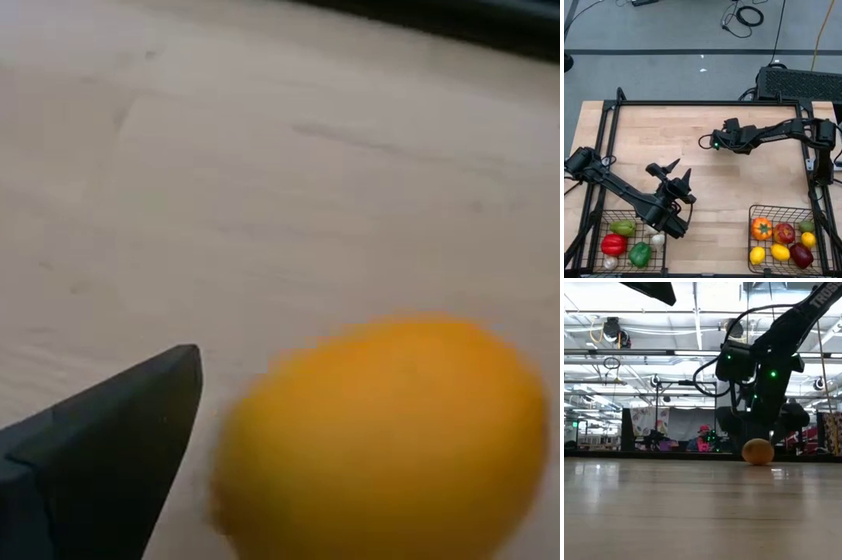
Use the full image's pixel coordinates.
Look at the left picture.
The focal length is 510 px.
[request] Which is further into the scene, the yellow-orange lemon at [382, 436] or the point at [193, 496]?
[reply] The point at [193, 496] is farther.
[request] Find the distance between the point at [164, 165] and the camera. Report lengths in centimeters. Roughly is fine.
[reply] Around 18 cm.
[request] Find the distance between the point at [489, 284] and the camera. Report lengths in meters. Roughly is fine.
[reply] The camera is 0.16 m from the point at [489, 284].
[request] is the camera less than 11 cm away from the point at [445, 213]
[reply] nope
